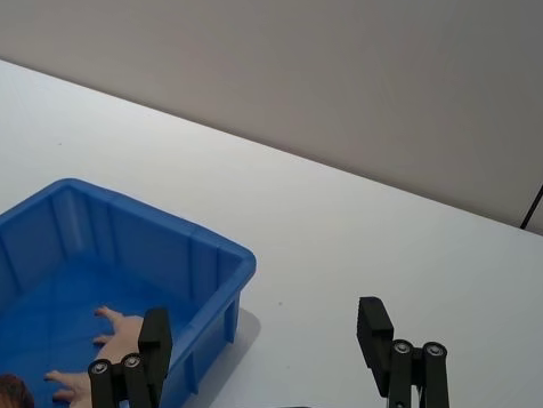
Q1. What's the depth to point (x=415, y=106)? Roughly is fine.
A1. 0.45 meters or so.

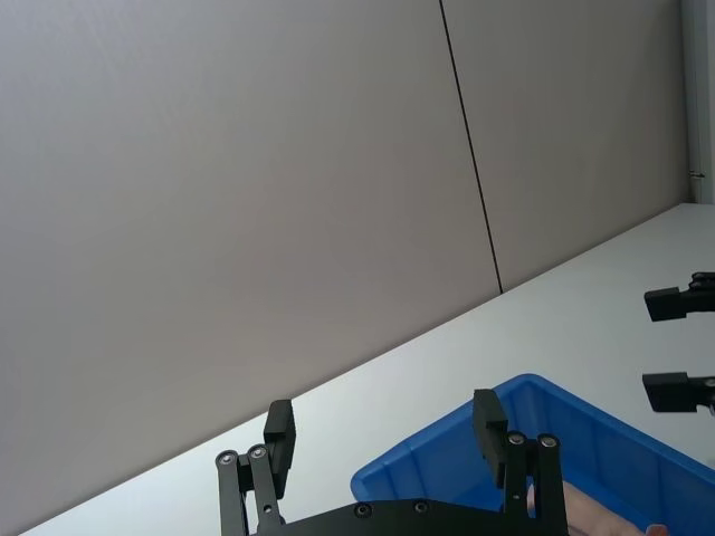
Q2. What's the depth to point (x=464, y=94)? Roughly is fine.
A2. 0.58 meters or so.

